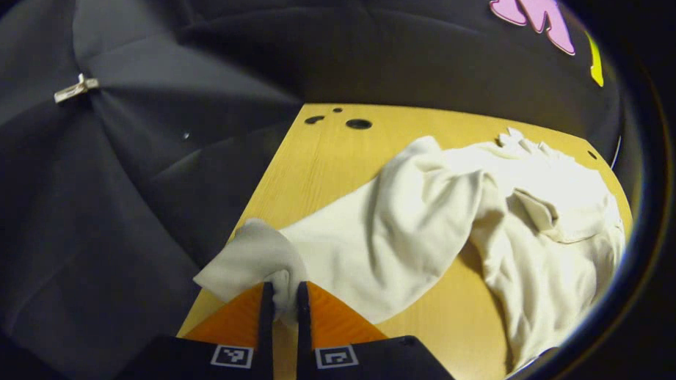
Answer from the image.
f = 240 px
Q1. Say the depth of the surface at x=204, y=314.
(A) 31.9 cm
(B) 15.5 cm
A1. B

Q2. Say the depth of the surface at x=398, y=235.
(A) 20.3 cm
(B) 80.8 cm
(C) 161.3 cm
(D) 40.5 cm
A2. A

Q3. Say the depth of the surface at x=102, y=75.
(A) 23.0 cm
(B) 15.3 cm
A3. A

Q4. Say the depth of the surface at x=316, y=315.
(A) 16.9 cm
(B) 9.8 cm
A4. B

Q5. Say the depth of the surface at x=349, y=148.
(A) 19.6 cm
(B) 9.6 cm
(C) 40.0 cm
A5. C

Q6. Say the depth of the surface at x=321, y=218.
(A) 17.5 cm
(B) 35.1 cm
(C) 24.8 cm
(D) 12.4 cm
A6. C

